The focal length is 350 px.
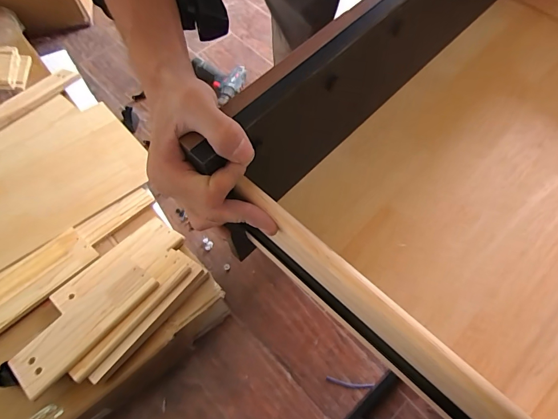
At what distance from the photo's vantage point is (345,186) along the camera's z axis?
16.01 inches

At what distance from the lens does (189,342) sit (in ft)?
2.637

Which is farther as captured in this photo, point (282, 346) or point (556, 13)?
point (282, 346)

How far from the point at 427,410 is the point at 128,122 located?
110.1cm

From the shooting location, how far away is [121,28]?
29.7 cm

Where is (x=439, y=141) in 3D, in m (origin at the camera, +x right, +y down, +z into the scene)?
(0.195, -0.081, 0.431)

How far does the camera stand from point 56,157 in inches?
37.20

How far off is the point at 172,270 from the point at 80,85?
2.319ft

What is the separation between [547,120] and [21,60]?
1.259 m

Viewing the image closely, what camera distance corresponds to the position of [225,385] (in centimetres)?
77.1

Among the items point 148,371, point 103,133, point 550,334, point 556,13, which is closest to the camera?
point 550,334

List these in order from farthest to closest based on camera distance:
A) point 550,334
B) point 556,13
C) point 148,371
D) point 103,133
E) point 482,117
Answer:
point 103,133 → point 148,371 → point 556,13 → point 482,117 → point 550,334

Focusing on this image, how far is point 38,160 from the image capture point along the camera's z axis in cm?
92.8

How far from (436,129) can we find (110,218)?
78.8cm

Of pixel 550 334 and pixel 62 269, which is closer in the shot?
pixel 550 334

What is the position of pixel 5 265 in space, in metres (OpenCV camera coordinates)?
(-0.610, 0.128, 0.787)

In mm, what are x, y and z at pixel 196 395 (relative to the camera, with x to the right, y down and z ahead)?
(-185, 418, 758)

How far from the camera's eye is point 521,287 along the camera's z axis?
343 millimetres

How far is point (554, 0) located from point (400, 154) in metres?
0.333

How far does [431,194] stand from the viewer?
39.5cm

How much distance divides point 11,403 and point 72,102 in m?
0.781

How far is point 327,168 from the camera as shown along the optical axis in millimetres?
418

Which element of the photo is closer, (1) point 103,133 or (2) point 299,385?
(2) point 299,385
